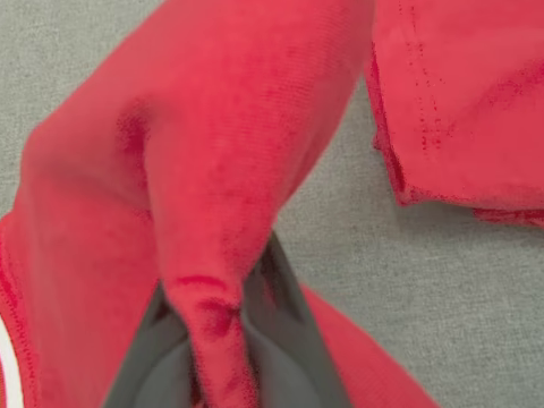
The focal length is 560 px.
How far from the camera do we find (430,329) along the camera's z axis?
0.745 feet

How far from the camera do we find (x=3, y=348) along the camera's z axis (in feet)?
0.733

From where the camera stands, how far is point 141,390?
68 millimetres

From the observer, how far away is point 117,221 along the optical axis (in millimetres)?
118

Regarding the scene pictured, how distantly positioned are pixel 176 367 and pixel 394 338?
0.168m

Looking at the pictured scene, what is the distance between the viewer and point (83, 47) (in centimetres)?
30.6

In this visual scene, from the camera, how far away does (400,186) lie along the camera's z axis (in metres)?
0.209

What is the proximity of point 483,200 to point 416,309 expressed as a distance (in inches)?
2.11

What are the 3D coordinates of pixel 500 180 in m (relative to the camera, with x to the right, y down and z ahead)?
(0.078, -0.008, 0.204)

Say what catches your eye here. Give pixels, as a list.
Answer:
- garment (205,127)

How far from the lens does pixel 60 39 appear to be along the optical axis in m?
0.312

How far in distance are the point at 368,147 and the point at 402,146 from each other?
2.25 inches

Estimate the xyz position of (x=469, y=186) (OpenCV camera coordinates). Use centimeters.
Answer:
(6.7, -0.6, 20.2)

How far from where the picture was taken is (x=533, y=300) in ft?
0.753
